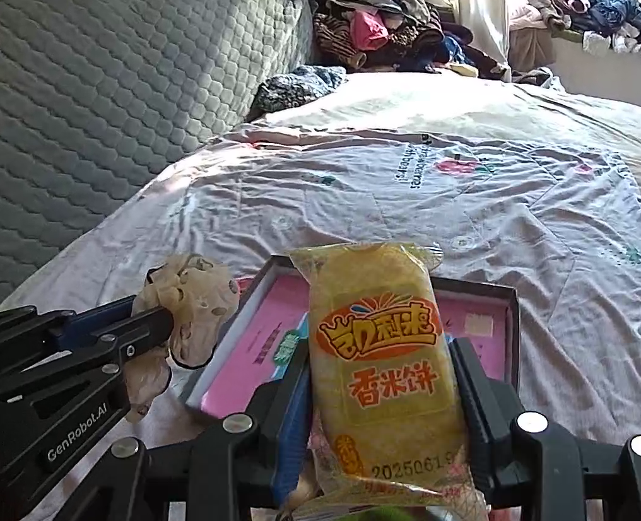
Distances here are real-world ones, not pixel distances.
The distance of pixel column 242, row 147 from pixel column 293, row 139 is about 12.1 cm.
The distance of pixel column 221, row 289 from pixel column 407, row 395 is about 13.9 cm.
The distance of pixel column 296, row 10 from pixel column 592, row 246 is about 144.5 cm.
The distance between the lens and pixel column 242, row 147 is 87.5 cm.
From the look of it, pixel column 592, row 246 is 46.3 cm from the camera.
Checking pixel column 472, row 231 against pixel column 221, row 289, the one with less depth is pixel column 221, row 289.
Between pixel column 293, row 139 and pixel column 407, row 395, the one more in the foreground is pixel column 407, row 395.
